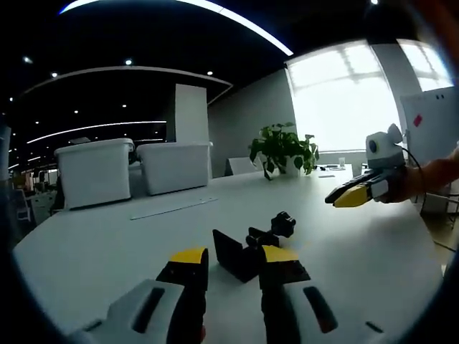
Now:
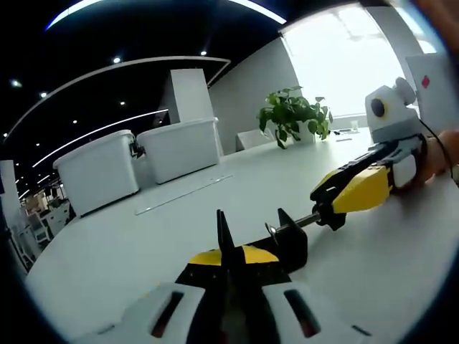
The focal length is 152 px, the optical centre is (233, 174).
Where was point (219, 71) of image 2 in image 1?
[220, 93]
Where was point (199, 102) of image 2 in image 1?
[196, 121]
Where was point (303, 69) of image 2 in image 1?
[301, 102]
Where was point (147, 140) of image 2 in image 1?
[146, 152]
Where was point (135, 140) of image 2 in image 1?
[135, 150]
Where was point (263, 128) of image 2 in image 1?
[253, 158]
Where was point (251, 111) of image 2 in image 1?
[245, 138]
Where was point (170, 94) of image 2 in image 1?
[171, 108]
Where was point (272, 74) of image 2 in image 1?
[270, 104]
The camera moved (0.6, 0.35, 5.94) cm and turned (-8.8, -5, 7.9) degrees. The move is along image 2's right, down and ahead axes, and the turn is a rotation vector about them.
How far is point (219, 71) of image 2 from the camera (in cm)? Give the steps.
In image 1: (220, 93)
Lens distortion: too large to triangulate
Depth ≈ 327.1 cm
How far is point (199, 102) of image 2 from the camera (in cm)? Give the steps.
In image 1: (196, 121)
Lens distortion: too large to triangulate
Depth ≈ 285.7 cm
